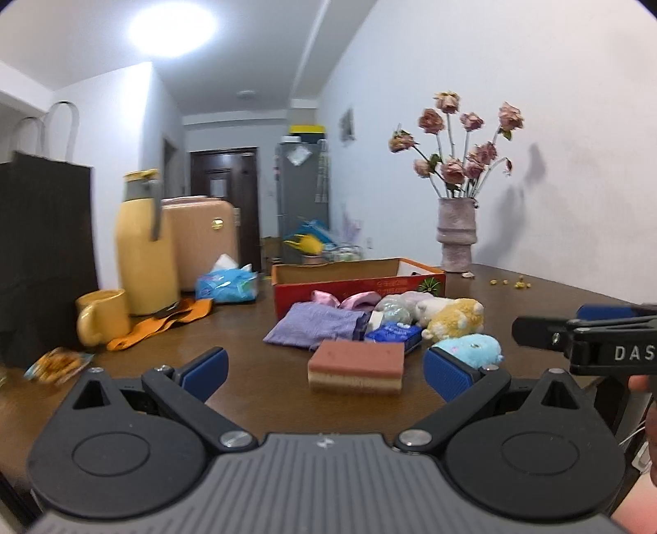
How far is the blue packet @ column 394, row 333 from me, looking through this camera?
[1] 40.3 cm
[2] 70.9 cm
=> 1
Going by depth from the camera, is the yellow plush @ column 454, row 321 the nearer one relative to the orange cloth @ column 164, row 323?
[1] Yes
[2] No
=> 1
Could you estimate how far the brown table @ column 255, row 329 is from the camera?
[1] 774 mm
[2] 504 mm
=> 2
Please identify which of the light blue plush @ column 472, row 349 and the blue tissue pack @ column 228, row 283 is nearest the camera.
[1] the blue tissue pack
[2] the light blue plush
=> 2
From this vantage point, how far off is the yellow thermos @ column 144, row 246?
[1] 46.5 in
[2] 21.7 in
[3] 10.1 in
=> 2
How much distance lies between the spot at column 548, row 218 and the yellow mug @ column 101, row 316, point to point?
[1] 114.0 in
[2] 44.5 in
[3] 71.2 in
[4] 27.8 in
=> 2
